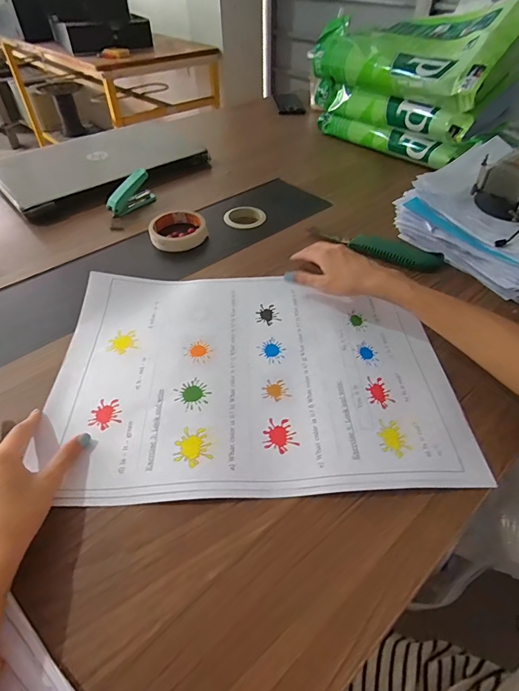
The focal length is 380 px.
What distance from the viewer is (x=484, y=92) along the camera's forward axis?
0.673 metres

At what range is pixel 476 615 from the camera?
90.1 cm

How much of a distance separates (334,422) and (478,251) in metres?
0.330

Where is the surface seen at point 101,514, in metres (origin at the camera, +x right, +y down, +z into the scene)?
(-0.132, 0.141, 0.321)

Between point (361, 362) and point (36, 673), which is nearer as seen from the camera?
point (36, 673)

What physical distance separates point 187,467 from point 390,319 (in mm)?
296

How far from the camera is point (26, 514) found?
29.5 cm

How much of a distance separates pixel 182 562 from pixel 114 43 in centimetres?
185.0

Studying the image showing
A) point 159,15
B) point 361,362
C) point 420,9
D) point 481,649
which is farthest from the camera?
point 159,15

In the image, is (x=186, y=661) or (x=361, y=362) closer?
(x=186, y=661)

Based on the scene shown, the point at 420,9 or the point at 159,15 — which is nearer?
the point at 420,9

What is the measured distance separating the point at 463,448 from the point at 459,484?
0.126 ft

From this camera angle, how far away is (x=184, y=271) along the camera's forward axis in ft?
2.124

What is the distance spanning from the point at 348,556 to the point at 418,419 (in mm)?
145

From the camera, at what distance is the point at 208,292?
50.9 centimetres

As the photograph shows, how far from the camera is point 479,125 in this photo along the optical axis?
750 mm

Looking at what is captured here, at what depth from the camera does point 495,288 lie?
0.507 metres

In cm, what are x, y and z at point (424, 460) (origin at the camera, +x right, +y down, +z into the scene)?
(14.8, 10.3, 34.4)

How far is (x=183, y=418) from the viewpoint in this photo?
37.7 centimetres

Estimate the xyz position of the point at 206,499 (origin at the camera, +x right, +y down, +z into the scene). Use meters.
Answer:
(-0.045, 0.130, 0.325)

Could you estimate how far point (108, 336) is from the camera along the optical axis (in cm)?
46.1

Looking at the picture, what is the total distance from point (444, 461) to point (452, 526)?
0.053 meters

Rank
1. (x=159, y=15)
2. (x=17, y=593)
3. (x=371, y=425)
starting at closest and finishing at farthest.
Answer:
(x=17, y=593)
(x=371, y=425)
(x=159, y=15)
